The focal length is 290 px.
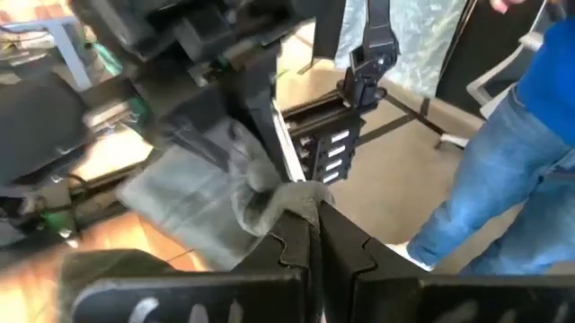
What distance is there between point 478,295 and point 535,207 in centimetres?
98.4

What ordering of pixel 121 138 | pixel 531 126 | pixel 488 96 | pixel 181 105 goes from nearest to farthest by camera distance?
pixel 181 105 < pixel 121 138 < pixel 531 126 < pixel 488 96

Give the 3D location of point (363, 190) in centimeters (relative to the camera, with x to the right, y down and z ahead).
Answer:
(39.9, 14.4, 157.6)

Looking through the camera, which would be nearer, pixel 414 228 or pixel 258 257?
pixel 258 257

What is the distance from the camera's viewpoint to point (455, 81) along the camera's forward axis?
2001 millimetres

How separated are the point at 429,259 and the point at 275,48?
123.4 centimetres

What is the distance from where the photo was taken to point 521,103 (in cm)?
66.4

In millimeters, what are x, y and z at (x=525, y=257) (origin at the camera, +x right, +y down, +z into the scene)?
(680, 269, 831)

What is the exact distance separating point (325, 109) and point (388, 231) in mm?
991

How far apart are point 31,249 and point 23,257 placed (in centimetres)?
1.1

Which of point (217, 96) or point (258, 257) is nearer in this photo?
point (258, 257)

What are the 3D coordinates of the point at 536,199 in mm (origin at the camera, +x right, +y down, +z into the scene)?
(663, 95, 772)

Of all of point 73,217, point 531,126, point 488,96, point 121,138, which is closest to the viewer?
point 73,217

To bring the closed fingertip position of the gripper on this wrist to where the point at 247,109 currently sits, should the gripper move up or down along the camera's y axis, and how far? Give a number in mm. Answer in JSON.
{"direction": "up", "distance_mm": 48}

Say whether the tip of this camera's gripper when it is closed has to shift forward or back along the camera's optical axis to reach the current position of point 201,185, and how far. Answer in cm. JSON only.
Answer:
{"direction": "forward", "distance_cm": 4.0}

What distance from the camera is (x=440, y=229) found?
41.23 inches

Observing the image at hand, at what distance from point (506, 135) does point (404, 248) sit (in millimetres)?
685

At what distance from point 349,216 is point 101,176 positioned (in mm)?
1192

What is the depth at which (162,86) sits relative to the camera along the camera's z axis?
0.13 metres

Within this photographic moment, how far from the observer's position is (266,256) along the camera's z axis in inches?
2.52

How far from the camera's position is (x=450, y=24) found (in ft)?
6.15

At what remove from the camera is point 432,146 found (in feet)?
6.12

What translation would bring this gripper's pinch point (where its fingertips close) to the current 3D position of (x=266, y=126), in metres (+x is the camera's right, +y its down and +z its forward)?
(-0.023, -0.040, 0.051)

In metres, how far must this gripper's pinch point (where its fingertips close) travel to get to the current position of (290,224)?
0.03

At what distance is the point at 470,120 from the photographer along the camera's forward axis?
2.02 m

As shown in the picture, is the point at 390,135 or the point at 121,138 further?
the point at 390,135

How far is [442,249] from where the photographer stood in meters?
1.10
